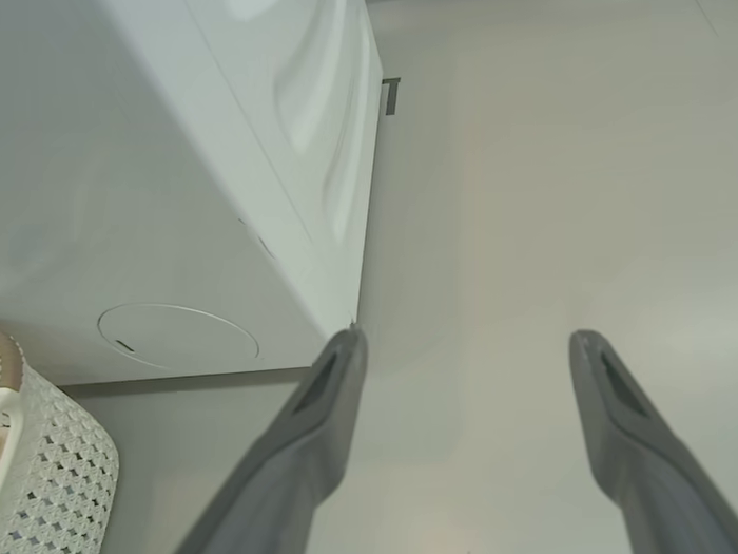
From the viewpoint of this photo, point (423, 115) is 709 mm away.
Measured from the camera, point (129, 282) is 354 mm away.
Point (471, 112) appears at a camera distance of 688 mm.
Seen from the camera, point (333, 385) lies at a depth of 96 mm.
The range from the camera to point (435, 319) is 484 mm.
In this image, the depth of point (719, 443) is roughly 338 mm.
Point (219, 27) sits 295 mm from the camera.
